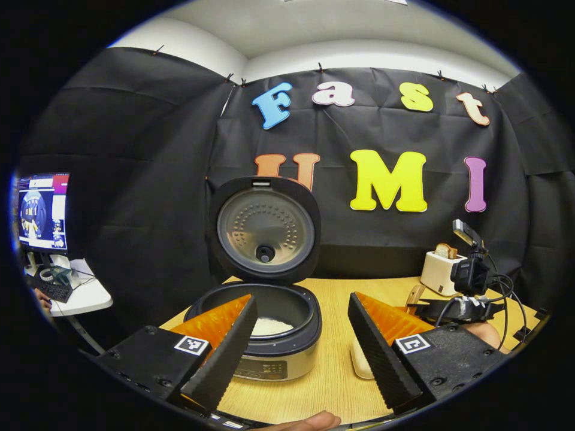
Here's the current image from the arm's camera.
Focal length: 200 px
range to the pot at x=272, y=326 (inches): 13.6
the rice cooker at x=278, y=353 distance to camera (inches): 6.5
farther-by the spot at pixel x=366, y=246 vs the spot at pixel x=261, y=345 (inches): 22.1
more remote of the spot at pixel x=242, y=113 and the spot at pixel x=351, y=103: spot at pixel x=242, y=113
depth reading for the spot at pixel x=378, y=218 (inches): 28.5
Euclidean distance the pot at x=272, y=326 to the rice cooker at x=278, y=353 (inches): 8.1
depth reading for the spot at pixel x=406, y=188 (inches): 26.3
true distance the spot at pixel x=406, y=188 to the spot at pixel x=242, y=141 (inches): 33.3
